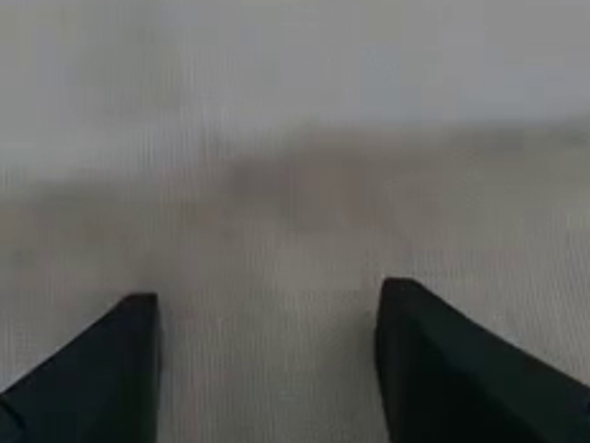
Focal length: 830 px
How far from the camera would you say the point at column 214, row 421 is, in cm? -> 10.1
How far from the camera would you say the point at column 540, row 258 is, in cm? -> 11.0
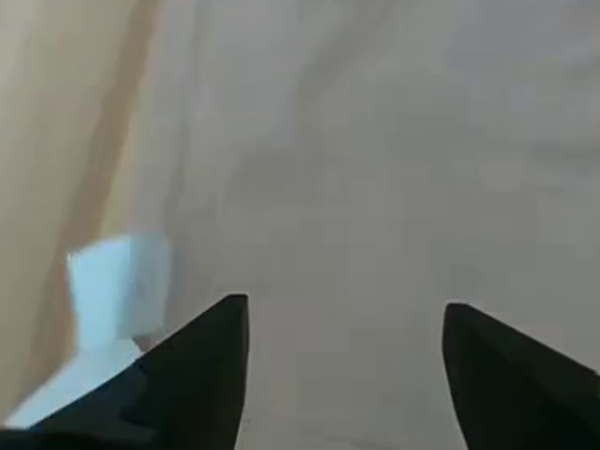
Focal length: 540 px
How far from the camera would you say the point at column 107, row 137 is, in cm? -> 16.1
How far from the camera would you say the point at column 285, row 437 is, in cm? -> 14.4
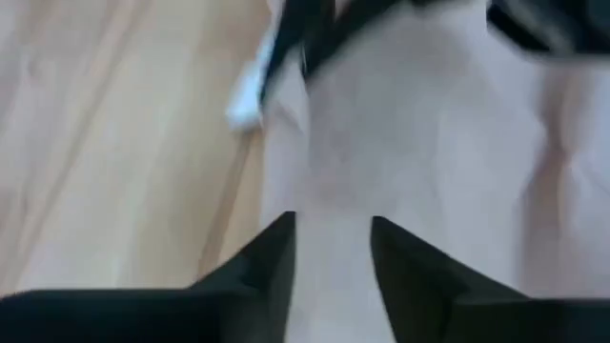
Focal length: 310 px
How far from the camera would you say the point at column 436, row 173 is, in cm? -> 19.6
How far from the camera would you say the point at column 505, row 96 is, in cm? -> 21.4
